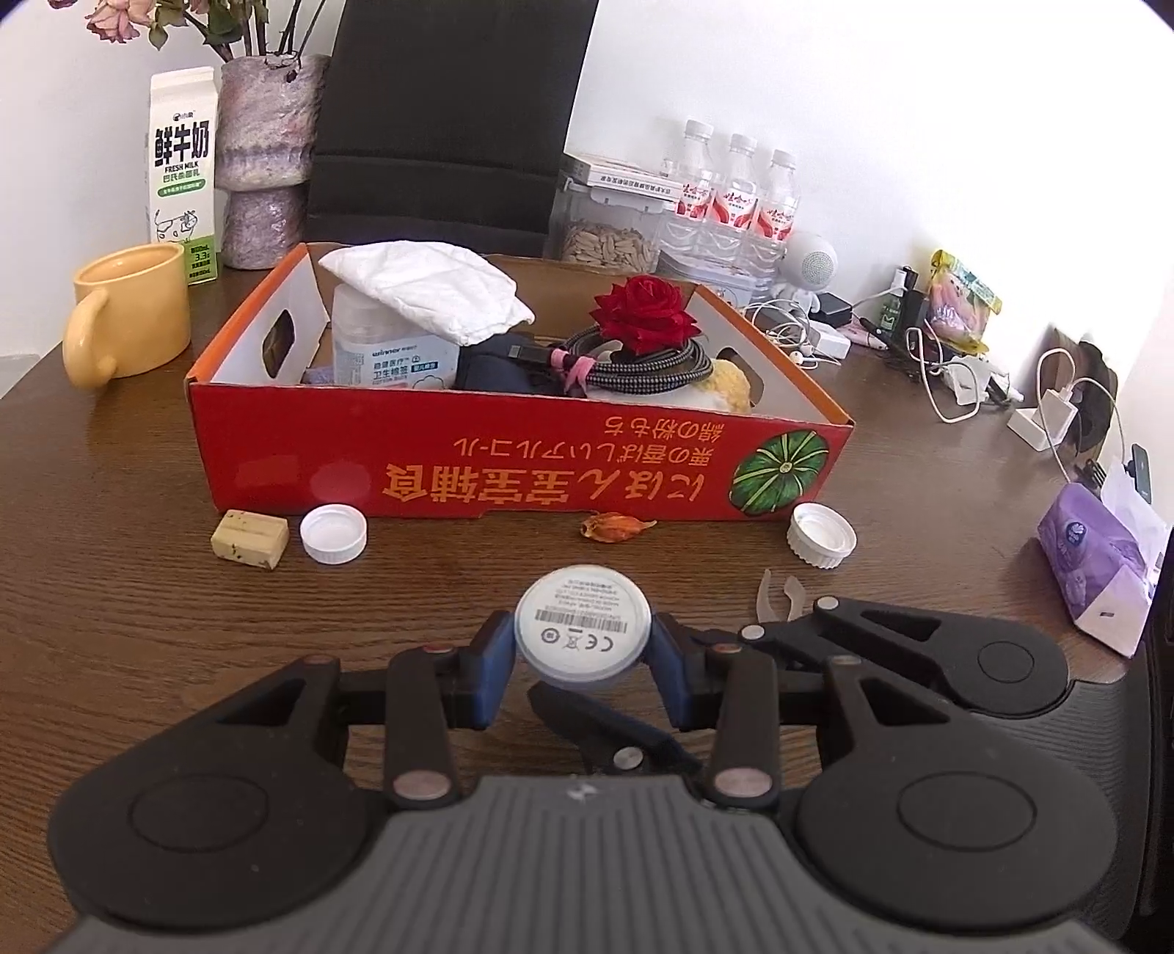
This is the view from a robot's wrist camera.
From the viewpoint of someone looking back toward the camera, is the red rose at pixel column 644, row 312 left of the tan block at pixel column 250, row 538?
1. no
2. yes
-> 2.
Which side edge of the image does the tan block at pixel column 250, row 538 manage to be nearer to than the round white disc, right or left?
1. right
2. left
-> 2.
If you scatter-plot the objects' pixel coordinates on matplotlib's default y-up axes without inverting them, which of the round white disc or the red rose at pixel column 644, row 312 is plotted lower?
1. the round white disc
2. the red rose
-> 2.
